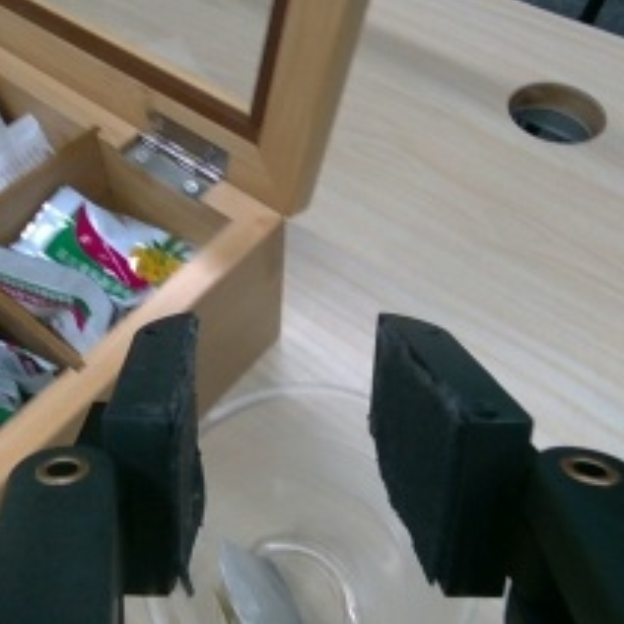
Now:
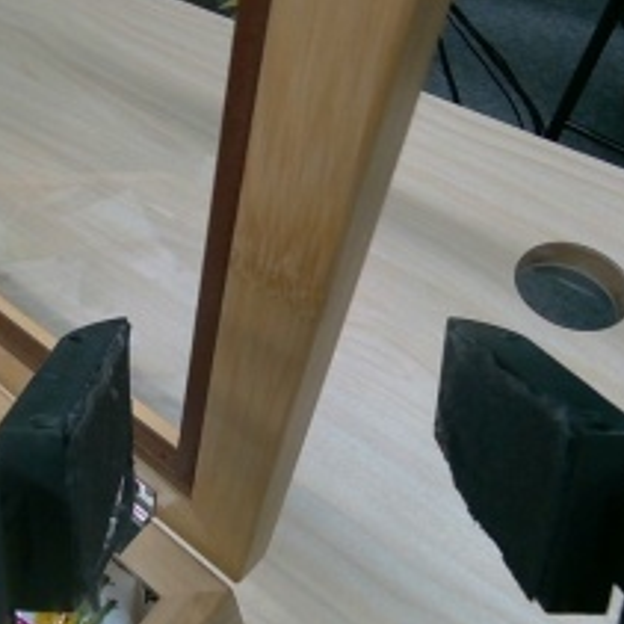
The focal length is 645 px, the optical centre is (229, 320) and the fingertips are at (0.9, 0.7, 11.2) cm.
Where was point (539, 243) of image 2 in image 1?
[529, 83]
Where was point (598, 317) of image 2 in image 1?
[577, 138]
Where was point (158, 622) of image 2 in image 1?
[229, 233]
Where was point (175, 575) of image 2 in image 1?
[242, 208]
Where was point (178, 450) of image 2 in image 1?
[250, 118]
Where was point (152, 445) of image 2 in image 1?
[224, 114]
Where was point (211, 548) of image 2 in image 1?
[269, 195]
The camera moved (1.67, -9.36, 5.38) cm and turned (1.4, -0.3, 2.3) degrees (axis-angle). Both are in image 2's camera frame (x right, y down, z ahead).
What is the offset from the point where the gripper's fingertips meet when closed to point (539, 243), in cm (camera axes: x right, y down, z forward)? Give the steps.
In image 1: (529, 83)
Lens distortion: small
Corrected for the turn = (529, 83) rotated by (-1.4, 0.3, -2.3) degrees = (521, 88)
Disparity in y = 88 - 243 = -155 px
Pixels from centre = 88 - 320 = -232 px
Depth = (focal length * move down - pixels from centre * move ahead) / disparity = (645 * (-9.36) - (-232) * 5.38) / (-155) = (-6037.2 - (-1248.16)) / (-155) = -4789.04 / (-155) = 30.9 cm
Right of the camera = (x - centre x) * depth / focal length = (539 - 229) * 30.9 / 645 = 14.9 cm
Down from the camera = (y - centre y) * depth / focal length = (243 - 320) * 30.9 / 645 = -3.7 cm
Offset = (right, down, depth) - fingertips = (14.9, -3.7, 30.9) - (0.9, 0.7, 11.2) = (14.0, -4.4, 19.7) cm
Would the fingertips close on that exact spot? no
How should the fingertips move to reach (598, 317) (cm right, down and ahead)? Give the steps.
In image 1: (577, 138)
Lens distortion: small
Corrected for the turn = (577, 138) rotated by (-1.4, 0.3, -2.3) degrees = (572, 141)
Disparity in y = 141 - 317 = -176 px
Pixels from centre = 141 - 320 = -179 px
Depth = (focal length * move down - pixels from centre * move ahead) / disparity = (645 * (-9.36) - (-179) * 5.38) / (-176) = (-6037.2 - (-963.02)) / (-176) = -5074.18 / (-176) = 28.8 cm
Right of the camera ~ 16.6 cm
Down from the camera ~ -0.1 cm
Offset = (right, down, depth) - fingertips = (16.6, -0.1, 28.8) - (0.9, 0.7, 11.2) = (15.7, -0.8, 17.6) cm
Would the fingertips close on that exact spot? no
